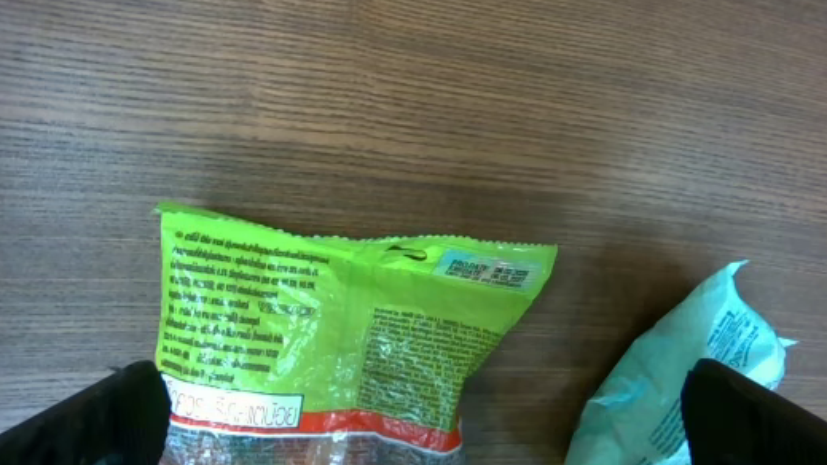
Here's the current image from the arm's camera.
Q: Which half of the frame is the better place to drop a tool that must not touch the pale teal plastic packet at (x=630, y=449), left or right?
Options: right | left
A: left
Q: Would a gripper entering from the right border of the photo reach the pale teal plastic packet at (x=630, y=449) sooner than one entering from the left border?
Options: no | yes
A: yes
